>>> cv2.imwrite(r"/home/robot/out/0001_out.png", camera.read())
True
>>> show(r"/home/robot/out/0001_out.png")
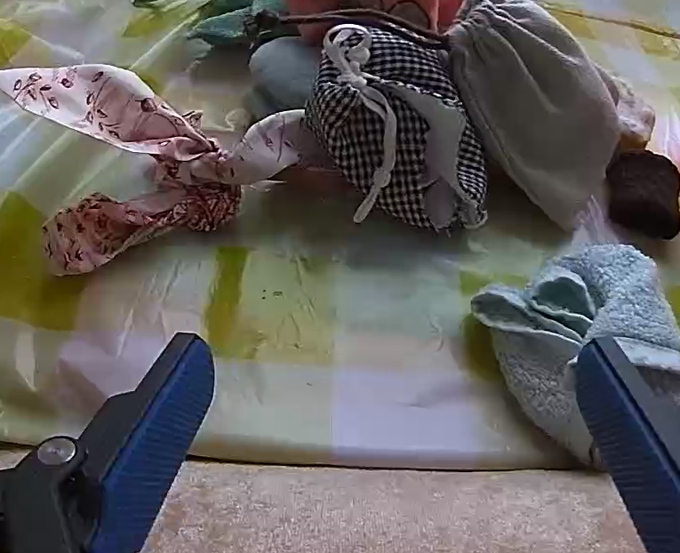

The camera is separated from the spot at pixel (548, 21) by 24.3 centimetres.
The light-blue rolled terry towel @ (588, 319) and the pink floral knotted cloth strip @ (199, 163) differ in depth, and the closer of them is the light-blue rolled terry towel.
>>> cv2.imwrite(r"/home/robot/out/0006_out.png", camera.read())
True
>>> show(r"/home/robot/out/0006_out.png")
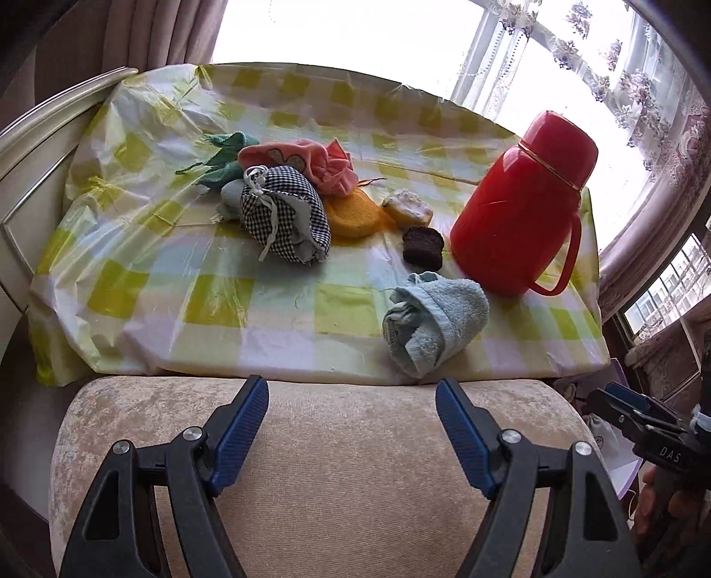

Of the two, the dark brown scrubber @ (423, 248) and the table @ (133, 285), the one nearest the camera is the table.
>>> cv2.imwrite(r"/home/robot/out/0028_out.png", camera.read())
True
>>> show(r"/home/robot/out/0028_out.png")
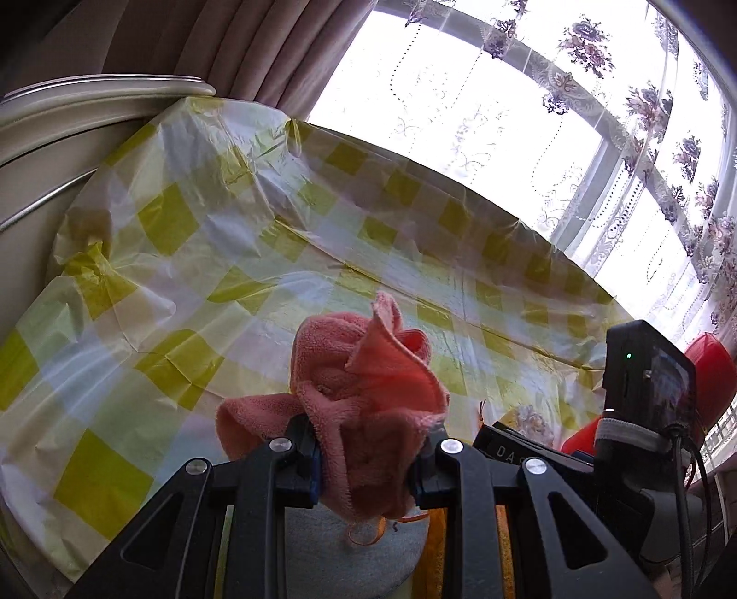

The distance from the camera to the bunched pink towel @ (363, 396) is 9.2 centimetres.
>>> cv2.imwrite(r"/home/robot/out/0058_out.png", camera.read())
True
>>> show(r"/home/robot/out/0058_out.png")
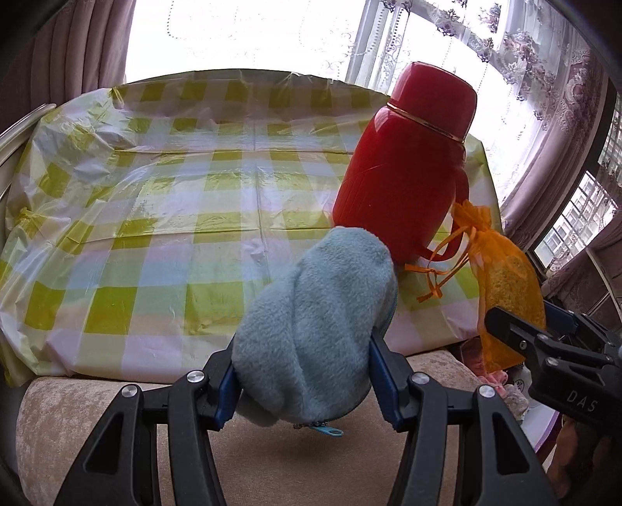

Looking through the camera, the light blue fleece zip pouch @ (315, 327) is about 9.7 centimetres away.
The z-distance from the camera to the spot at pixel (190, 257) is 23.7 centimetres.
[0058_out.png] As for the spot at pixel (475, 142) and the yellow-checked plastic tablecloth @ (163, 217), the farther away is the spot at pixel (475, 142).
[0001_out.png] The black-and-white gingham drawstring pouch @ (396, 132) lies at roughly 23.4 centimetres from the camera.
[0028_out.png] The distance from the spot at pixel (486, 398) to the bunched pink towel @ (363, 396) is 24.4 centimetres.
